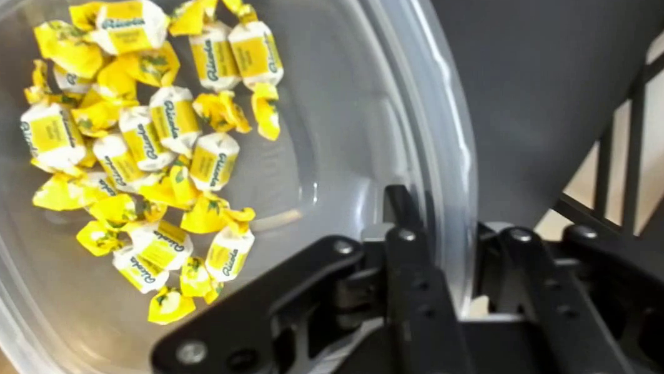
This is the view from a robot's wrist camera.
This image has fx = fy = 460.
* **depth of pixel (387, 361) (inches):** 3.4
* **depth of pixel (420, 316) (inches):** 3.5
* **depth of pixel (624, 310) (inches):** 4.1
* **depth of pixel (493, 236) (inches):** 5.2
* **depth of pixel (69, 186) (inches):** 7.8
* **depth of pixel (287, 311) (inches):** 3.9
